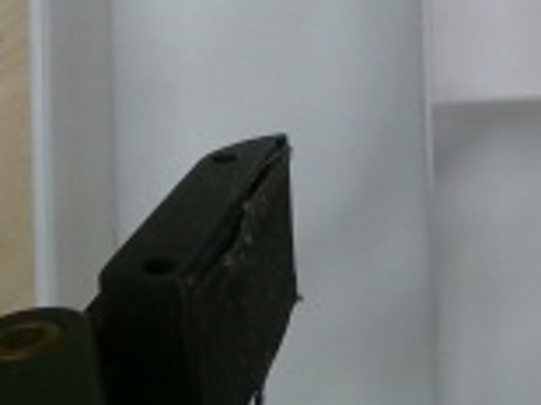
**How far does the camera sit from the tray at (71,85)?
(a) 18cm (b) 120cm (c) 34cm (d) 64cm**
a

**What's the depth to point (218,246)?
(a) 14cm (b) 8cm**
b

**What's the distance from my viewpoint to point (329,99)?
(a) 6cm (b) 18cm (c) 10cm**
b

